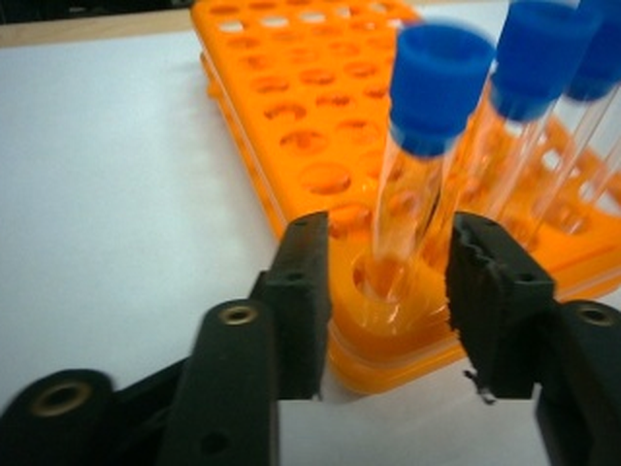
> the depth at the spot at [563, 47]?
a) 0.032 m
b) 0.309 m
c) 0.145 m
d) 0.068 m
d)
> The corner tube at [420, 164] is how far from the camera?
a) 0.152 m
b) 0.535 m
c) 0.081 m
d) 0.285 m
c)
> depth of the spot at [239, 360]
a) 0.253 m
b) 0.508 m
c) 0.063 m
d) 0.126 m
c)
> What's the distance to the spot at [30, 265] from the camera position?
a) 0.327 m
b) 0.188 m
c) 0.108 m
b)
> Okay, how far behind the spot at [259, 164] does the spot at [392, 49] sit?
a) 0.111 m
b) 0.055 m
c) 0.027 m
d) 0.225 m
b)
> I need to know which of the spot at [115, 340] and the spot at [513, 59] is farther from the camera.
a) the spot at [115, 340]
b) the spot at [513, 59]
a)
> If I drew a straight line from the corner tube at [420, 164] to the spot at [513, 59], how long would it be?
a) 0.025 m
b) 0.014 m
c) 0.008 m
a)
